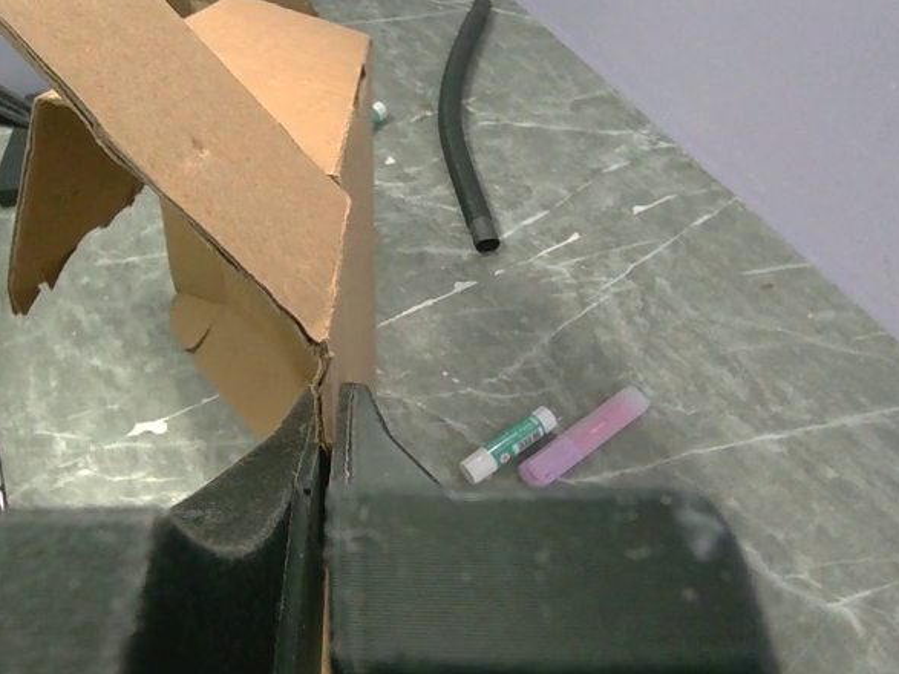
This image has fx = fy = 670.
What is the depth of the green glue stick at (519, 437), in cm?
52.7
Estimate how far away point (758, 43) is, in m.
0.565
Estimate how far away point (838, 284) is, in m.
0.574
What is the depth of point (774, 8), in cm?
54.0
